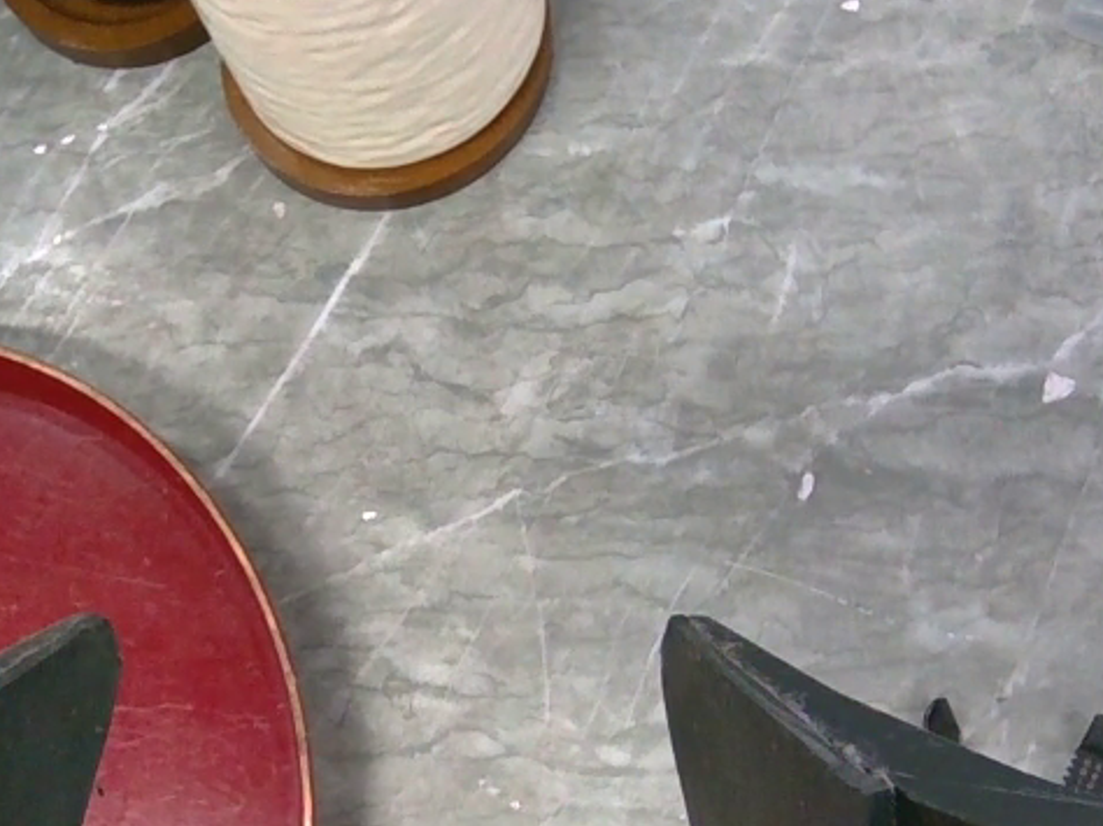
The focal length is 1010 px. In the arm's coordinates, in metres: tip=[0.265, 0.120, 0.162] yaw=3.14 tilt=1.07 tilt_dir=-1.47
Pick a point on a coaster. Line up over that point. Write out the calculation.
Coaster: at (368, 189)
Where the gripper would land: (507, 671)
Error right in the picture ≈ -0.038 m
Error up in the picture ≈ 0.150 m
Picture right, in the arm's axes = (cos(yaw), sin(yaw)) = (cos(3.14), sin(3.14)) = (-1.000, 0.002)
Picture up, in the arm's axes = (-sin(yaw), cos(yaw)) = (-0.002, -1.000)
Move = error right * picture right + error up * picture up = -0.038 * (-1.000, 0.002) + 0.150 * (-0.002, -1.000) = (0.038, -0.150) m
Goal = tip + move = (0.265, 0.120) + (0.038, -0.150) = (0.303, -0.030) m
Length of the move = sqrt(0.038^2 + (-0.150)^2) = 0.155 m
Lined up before moving (within 0.02 m)? 0.155 >= 0.02, so no
